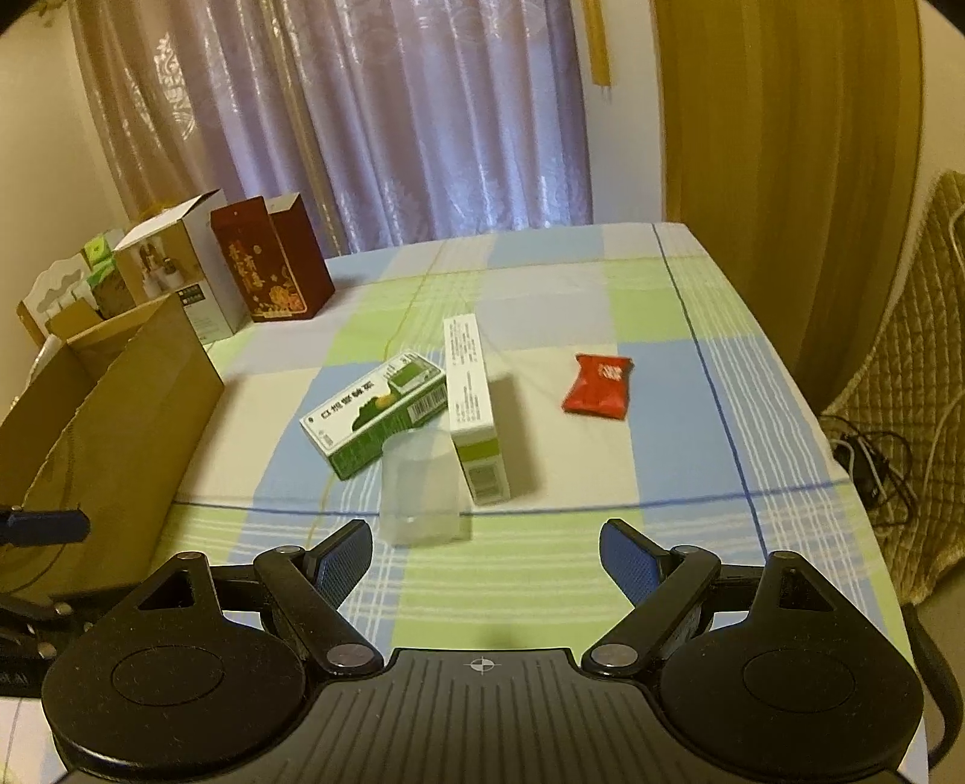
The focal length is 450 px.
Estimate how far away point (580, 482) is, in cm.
28.9
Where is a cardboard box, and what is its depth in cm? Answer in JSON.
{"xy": [105, 428], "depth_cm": 25.7}
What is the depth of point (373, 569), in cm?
26.7
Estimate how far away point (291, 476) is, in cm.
33.5
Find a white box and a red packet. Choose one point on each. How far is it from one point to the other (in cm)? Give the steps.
White box: at (470, 409), depth ≈ 25.4 cm
Red packet: at (601, 390), depth ≈ 33.2 cm
Difference across the image ≈ 9.8 cm
Depth difference = 33.2 - 25.4 = 7.8 cm
Straight-line distance = sqrt(difference across the image^2 + depth difference^2) = sqrt(9.8^2 + 7.8^2) = 12.5 cm
